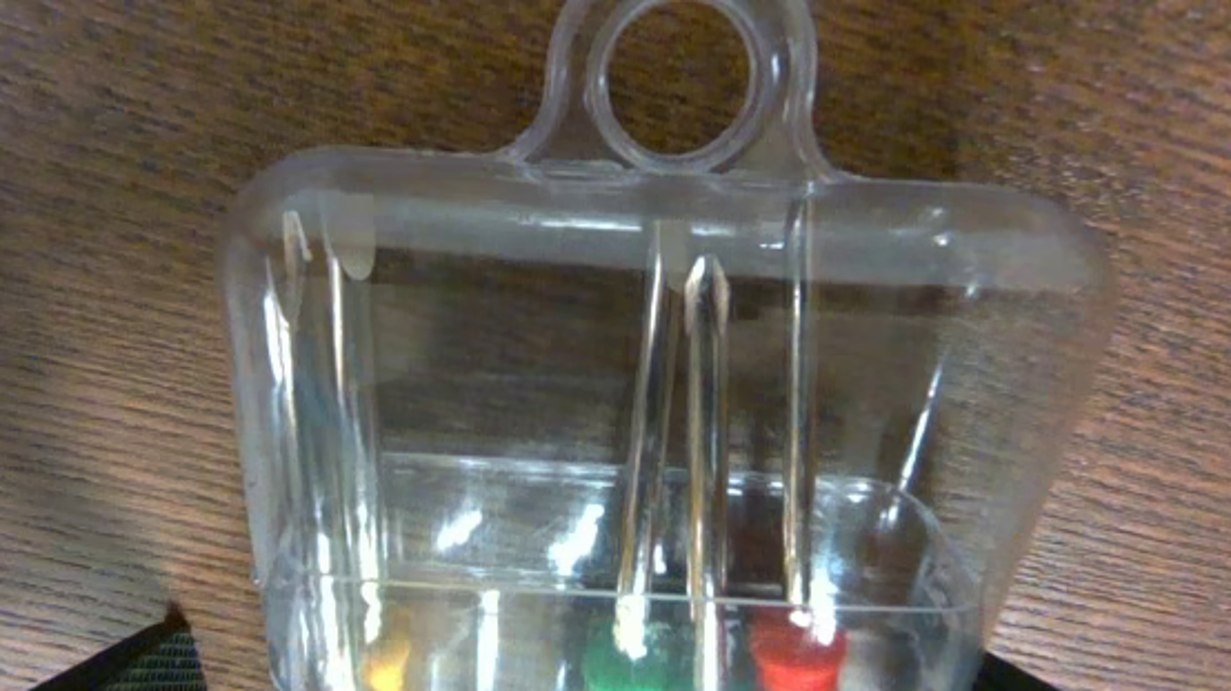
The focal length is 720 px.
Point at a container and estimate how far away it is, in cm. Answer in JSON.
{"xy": [663, 392], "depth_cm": 7.7}
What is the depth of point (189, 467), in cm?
8.6
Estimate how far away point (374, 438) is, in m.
0.08
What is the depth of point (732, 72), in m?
0.07
